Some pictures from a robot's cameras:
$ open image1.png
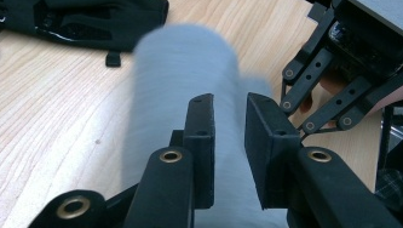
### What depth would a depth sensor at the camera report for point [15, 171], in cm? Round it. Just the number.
19

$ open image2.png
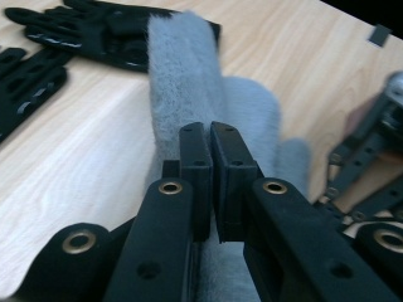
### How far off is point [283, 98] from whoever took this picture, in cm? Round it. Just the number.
29

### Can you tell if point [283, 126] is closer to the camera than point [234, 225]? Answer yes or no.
No

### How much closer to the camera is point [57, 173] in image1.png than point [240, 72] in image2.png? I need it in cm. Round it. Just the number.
11

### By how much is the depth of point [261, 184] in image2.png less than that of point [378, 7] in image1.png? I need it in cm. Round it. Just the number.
4

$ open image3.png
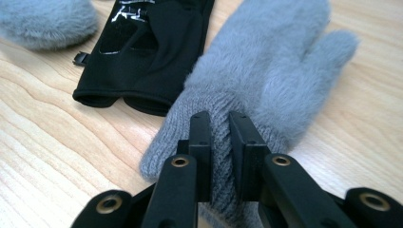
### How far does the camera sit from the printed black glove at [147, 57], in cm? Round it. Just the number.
17

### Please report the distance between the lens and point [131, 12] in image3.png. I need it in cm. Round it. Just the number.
20

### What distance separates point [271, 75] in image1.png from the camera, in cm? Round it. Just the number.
29

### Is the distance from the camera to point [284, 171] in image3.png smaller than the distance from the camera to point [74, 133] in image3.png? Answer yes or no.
Yes

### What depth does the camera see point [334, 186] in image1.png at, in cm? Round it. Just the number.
6

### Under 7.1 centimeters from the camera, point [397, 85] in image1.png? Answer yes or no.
No

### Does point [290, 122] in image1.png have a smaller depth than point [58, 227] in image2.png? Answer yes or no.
Yes

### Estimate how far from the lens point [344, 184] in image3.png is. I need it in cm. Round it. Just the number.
13

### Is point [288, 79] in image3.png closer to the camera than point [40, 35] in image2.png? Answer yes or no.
Yes

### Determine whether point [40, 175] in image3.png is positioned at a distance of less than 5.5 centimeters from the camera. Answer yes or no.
No

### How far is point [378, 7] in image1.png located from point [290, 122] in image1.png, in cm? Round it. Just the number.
8

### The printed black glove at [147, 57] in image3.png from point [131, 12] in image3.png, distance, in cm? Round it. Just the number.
7

